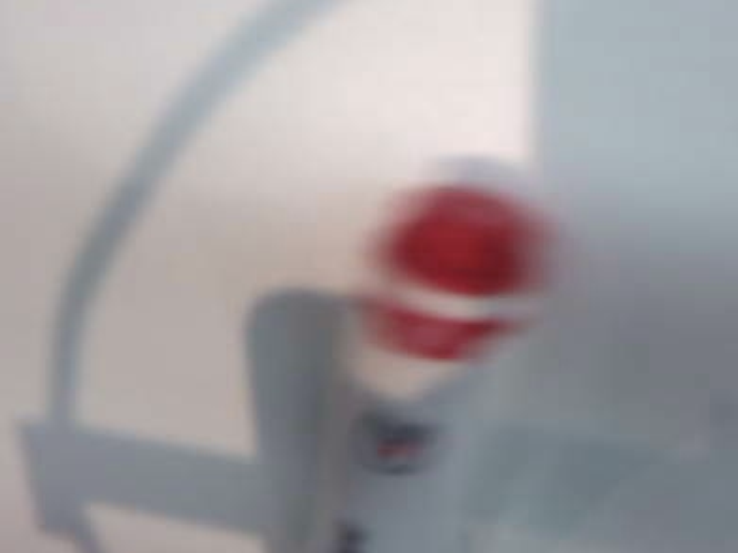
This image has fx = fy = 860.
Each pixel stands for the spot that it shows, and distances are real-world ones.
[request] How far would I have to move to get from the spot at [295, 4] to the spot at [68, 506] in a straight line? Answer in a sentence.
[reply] That's roughly 7.6 cm.
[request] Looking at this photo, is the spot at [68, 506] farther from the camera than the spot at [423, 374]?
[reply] yes
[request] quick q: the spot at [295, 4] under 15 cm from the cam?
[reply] yes
